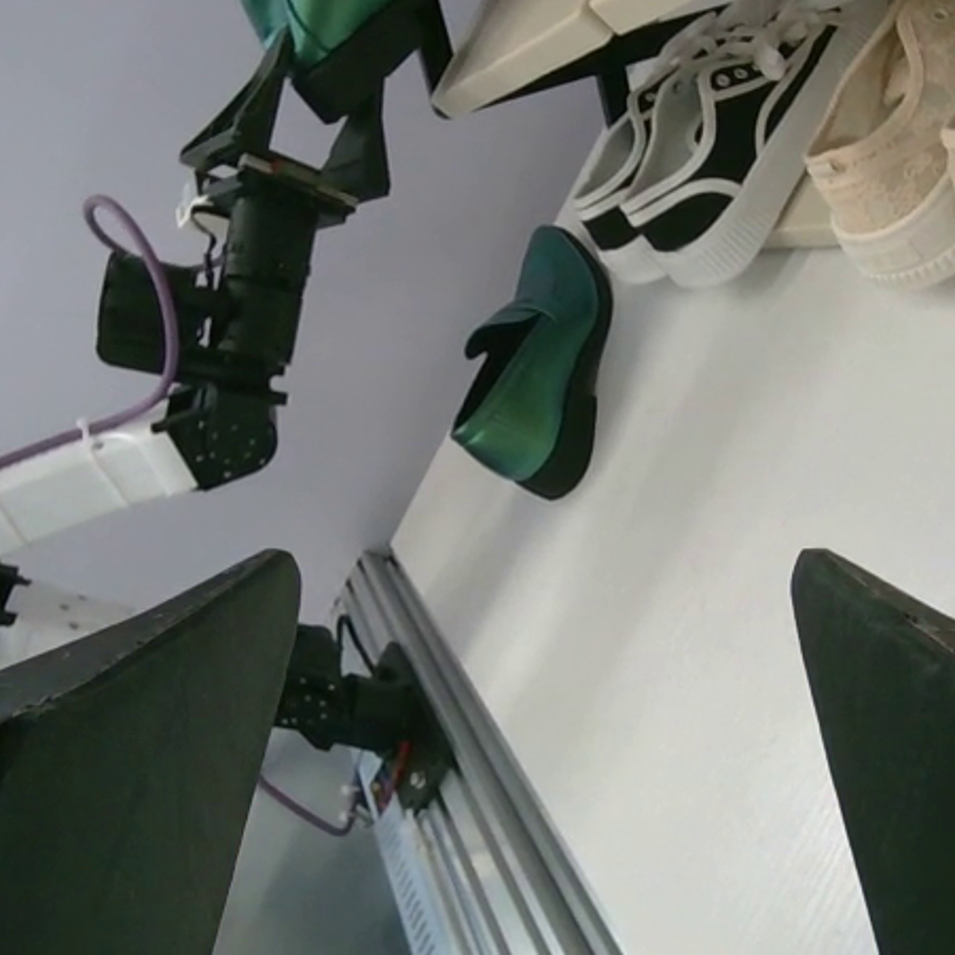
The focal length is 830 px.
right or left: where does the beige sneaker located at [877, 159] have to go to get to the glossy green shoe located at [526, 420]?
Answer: left
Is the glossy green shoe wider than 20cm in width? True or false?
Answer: False.
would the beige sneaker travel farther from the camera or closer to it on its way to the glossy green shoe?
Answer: farther
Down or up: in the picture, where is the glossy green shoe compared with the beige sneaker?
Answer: down
